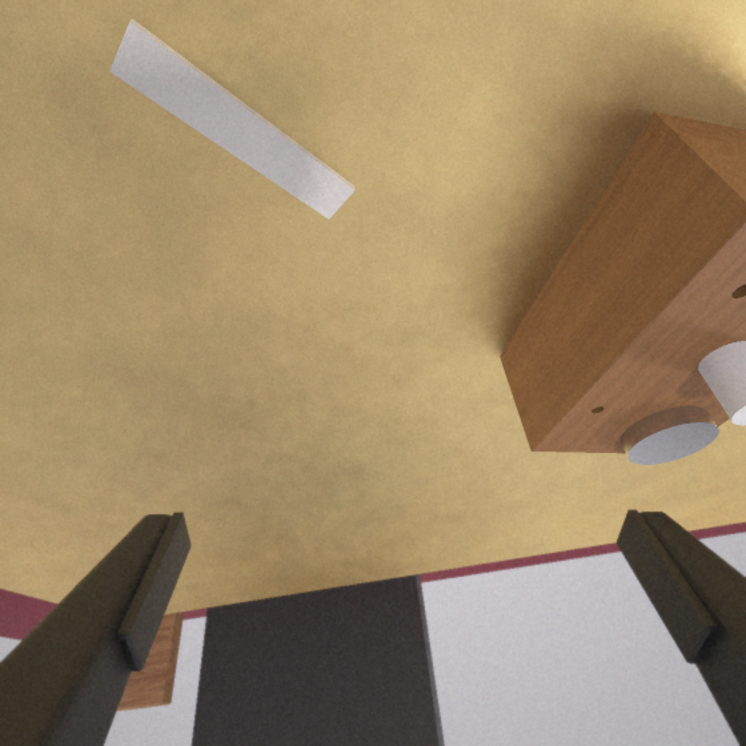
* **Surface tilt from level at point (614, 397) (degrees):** 0°
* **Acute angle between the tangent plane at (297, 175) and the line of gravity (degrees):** 90°
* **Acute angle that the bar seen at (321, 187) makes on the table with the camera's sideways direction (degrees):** 42°
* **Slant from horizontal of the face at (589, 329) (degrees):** 90°
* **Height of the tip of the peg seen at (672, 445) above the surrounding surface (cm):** 0.9 centimetres
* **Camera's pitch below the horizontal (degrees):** 38°
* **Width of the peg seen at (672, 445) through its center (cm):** 4.2 centimetres
